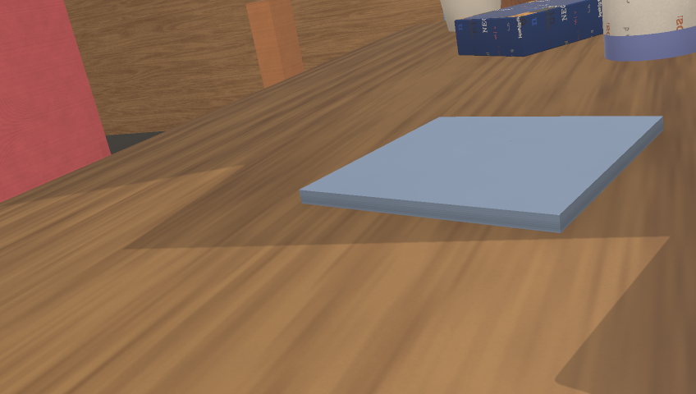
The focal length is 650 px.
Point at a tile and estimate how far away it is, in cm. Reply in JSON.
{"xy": [492, 169], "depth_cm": 22.7}
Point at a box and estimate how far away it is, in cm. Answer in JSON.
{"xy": [528, 28], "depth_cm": 46.2}
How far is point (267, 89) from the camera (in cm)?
54.0
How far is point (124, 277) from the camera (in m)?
0.209
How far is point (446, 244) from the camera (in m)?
0.189
